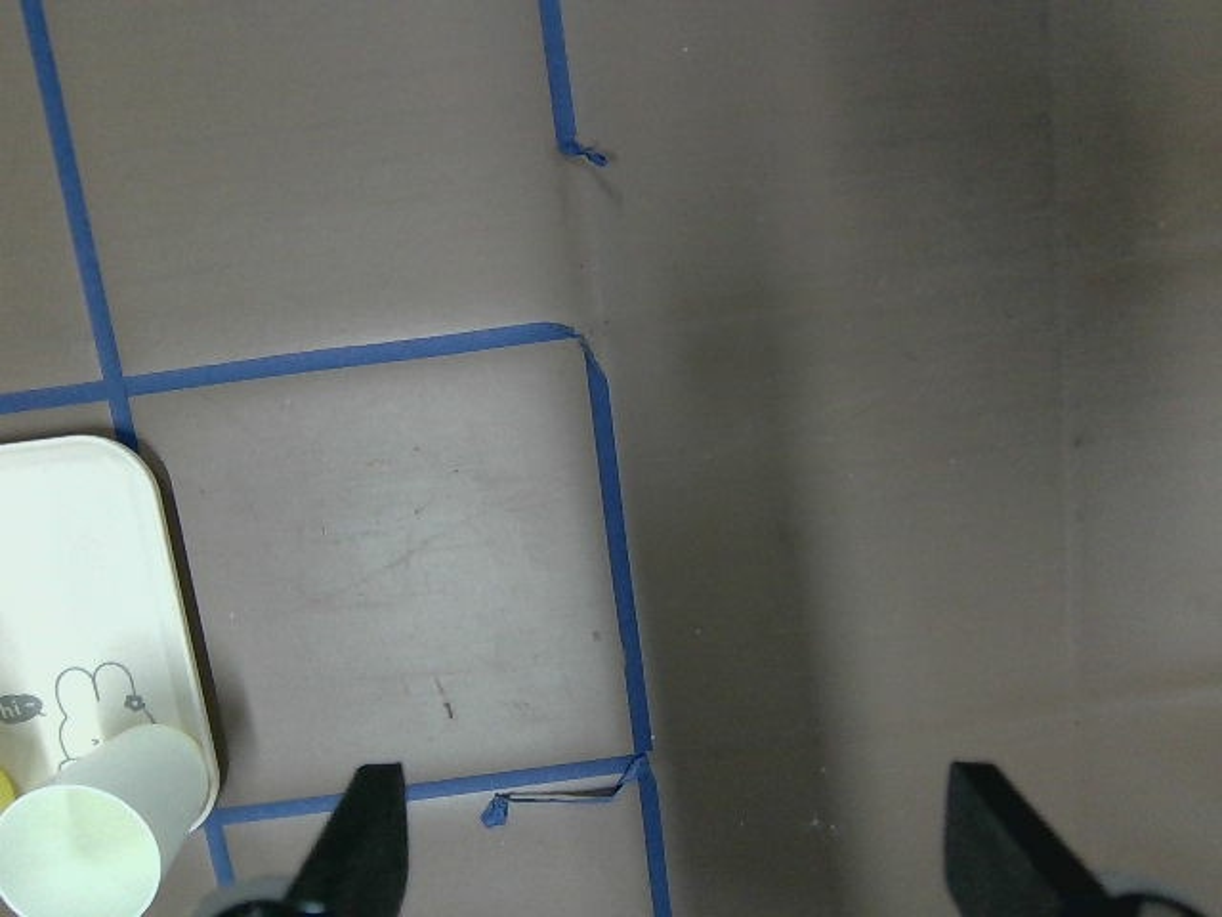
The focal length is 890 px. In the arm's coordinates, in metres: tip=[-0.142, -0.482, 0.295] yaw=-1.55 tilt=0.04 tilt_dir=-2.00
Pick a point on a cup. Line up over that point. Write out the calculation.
Cup: at (90, 841)
Going straight down, the gripper lands at: (624, 497)
Error right in the picture ≈ -0.276 m
Error up in the picture ≈ -0.165 m
Picture right, in the arm's axes = (cos(yaw), sin(yaw)) = (cos(-1.55), sin(-1.55)) = (0.021, -1.000)
Picture up, in the arm's axes = (-sin(yaw), cos(yaw)) = (1.000, 0.021)
Move = error right × picture right + error up × picture up = -0.276 × (0.021, -1.000) + (-0.165) × (1.000, 0.021) = (-0.171, 0.273) m
New position = tip + move = (-0.142, -0.482) + (-0.171, 0.273) = (-0.313, -0.209) m
Length of the move = √((-0.171)² + 0.273²) = 0.322 m
Lined up already (within 0.02 m)? 0.322 ≥ 0.02, so no
